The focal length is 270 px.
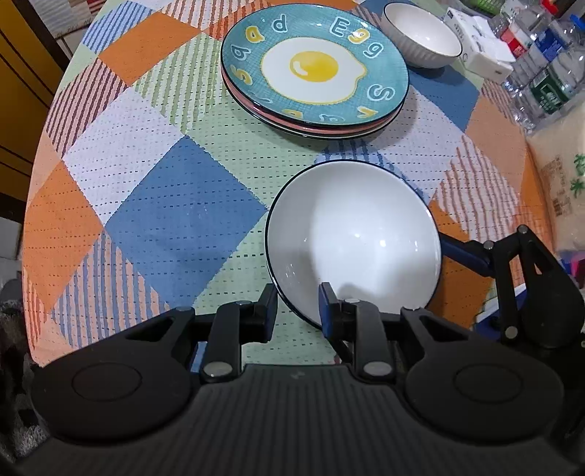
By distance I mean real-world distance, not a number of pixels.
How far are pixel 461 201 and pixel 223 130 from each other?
27.2 centimetres

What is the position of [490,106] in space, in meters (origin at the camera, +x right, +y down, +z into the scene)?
(0.309, -0.191, 0.321)

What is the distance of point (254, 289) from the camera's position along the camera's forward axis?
0.23m

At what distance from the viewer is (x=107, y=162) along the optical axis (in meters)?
0.23

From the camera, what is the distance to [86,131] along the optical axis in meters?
0.24

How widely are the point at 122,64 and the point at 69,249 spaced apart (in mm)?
250

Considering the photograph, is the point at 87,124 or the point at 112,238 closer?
the point at 112,238

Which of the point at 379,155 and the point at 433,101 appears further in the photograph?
the point at 433,101

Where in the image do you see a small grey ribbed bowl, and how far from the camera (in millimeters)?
[420, 35], 301 millimeters

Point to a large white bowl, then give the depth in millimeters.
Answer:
(353, 238), 209 millimeters

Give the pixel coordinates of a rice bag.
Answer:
[563,175]

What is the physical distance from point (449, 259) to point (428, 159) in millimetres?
114

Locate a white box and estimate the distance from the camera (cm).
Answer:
(479,55), 29.4 cm

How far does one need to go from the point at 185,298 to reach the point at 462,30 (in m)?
0.55

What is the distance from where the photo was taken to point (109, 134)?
24.2 cm

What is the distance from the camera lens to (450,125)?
0.30 meters

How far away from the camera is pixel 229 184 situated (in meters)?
0.25

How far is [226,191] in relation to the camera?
0.24 metres

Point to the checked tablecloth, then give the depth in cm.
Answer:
(164, 219), 23.1 cm

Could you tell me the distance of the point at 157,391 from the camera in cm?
4.7

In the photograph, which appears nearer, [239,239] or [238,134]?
[239,239]

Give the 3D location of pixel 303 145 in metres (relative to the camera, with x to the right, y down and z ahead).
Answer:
(0.007, -0.080, 0.263)
